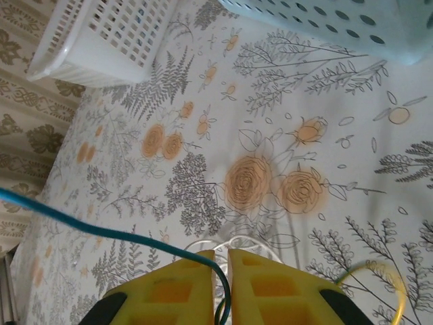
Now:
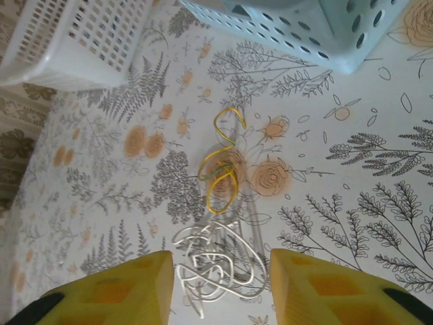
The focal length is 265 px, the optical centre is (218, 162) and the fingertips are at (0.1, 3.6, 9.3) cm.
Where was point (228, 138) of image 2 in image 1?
[252, 141]
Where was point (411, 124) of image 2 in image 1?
out of view
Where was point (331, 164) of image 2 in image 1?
[381, 180]
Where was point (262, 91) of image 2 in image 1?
[295, 87]
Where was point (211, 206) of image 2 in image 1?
[228, 219]
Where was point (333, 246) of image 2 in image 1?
[382, 288]
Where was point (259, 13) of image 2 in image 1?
out of view
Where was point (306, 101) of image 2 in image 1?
[350, 99]
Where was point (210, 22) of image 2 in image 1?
[239, 10]
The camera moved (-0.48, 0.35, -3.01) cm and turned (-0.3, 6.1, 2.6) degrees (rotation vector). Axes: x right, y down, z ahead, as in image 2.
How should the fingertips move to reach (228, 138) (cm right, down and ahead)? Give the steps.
Same point in image 1: (252, 141)
Lens distortion: small
With the camera's turn undone = (252, 141) rotated by (0.3, -6.1, -2.6) degrees = (223, 139)
Parallax in x = 223 − 228 = -5 px, too small to triangulate
Depth ≈ 22.6 cm
Right of the camera = (x − centre x) × depth / focal length = (228 − 218) × 22.6 / 265 = 0.9 cm
Down from the camera = (y − centre y) × depth / focal length = (138 − 162) × 22.6 / 265 = -2.0 cm
From the fingertips = (right, down, depth) − fingertips = (0.9, -2.0, 22.6) − (0.1, 3.6, 9.3) = (0.8, -5.6, 13.3) cm
Would the fingertips close on that exact spot? no
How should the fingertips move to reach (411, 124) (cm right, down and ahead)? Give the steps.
Same point in image 1: out of view, so can't triangulate
Depth ≈ 14.7 cm
Right of the camera = (x − centre x) × depth / focal length = (411 − 218) × 14.7 / 265 = 10.7 cm
Down from the camera = (y − centre y) × depth / focal length = (124 − 162) × 14.7 / 265 = -2.1 cm
From the fingertips = (right, down, depth) − fingertips = (10.7, -2.1, 14.7) − (0.1, 3.6, 9.3) = (10.6, -5.7, 5.4) cm
Would the fingertips close on that exact spot? no
